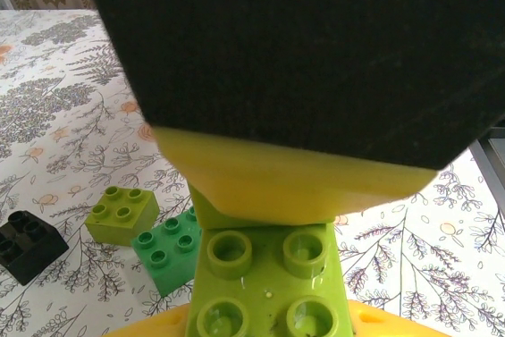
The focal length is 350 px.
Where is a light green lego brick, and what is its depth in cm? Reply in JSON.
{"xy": [264, 335], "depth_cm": 6.3}
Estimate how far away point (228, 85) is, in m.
0.035
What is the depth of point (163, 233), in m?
0.195
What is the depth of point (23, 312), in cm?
18.4
